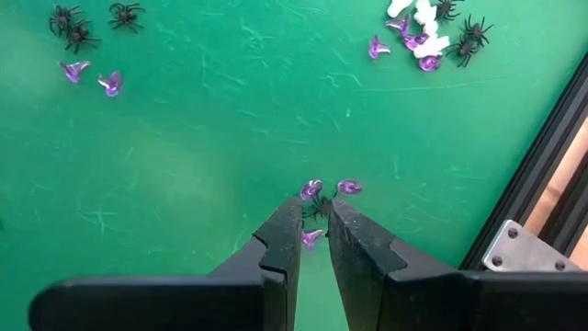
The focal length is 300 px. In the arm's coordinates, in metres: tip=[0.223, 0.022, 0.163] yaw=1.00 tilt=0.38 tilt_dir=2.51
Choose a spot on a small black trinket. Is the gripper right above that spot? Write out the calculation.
Small black trinket: pixel (319, 207)
Where the gripper would land: (297, 188)
Error right in the image ≈ 0.021 m
Error up in the image ≈ -0.018 m
Image right, in the arm's axes = (cos(yaw), sin(yaw)) = (cos(1.00), sin(1.00)) = (0.540, 0.841)
Image up, in the arm's axes = (-sin(yaw), cos(yaw)) = (-0.841, 0.540)
Move = error right · image right + error up · image up = 0.021 · (0.540, 0.841) + (-0.018) · (-0.841, 0.540) = (0.026, 0.008) m
Target = tip + move = (0.223, 0.022) + (0.026, 0.008) = (0.249, 0.030) m
Distance to move = √(0.026² + 0.008²) = 0.027 m
Lined up (within 0.02 m)? 0.027 ≥ 0.02, so no
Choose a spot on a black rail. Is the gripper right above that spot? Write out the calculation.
Black rail: pixel (542, 175)
Where the gripper would land: (297, 188)
Error right in the image ≈ 0.243 m
Error up in the image ≈ 0.014 m
Image right, in the arm's axes = (cos(yaw), sin(yaw)) = (cos(1.00), sin(1.00)) = (0.540, 0.841)
Image up, in the arm's axes = (-sin(yaw), cos(yaw)) = (-0.841, 0.540)
Move = error right · image right + error up · image up = 0.243 · (0.540, 0.841) + 0.014 · (-0.841, 0.540) = (0.119, 0.212) m
Target = tip + move = (0.223, 0.022) + (0.119, 0.212) = (0.342, 0.234) m
Distance to move = √(0.119² + 0.212²) = 0.243 m
Lined up (within 0.02 m)? 0.243 ≥ 0.02, so no
